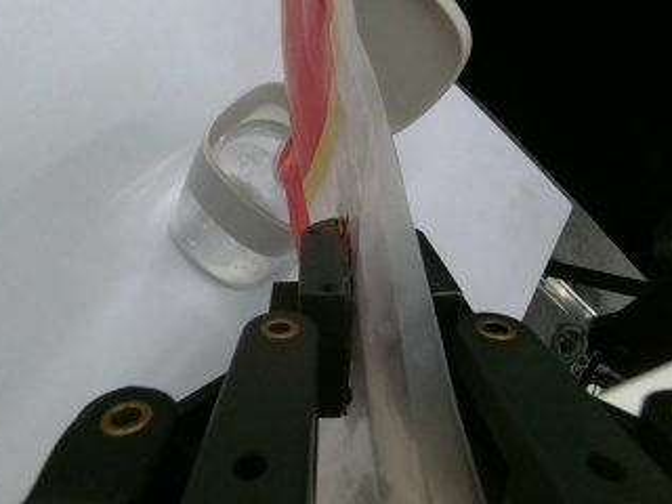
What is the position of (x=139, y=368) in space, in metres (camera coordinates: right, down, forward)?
(-0.111, 0.066, 0.252)

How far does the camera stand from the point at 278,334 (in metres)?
0.07

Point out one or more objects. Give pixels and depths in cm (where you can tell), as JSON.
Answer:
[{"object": "film", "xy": [372, 211]}, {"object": "jar", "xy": [229, 221], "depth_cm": 22.0}]

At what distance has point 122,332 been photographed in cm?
25.4

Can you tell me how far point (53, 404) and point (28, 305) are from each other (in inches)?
2.15

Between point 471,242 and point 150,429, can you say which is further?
point 471,242

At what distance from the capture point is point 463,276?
0.39 meters

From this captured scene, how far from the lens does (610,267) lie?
1547 millimetres

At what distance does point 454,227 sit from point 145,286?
10.17 inches

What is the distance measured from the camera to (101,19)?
1.033ft

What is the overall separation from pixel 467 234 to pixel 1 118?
354 millimetres

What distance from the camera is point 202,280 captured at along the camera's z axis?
286 millimetres

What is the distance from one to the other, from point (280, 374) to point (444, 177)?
37.8 cm

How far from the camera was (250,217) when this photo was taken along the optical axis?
0.21 meters

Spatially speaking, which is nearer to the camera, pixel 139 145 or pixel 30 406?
pixel 30 406

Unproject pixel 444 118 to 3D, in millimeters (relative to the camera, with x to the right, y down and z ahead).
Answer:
(103, -128, 444)

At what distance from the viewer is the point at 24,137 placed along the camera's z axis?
26.4 cm

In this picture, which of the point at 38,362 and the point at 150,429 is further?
the point at 38,362
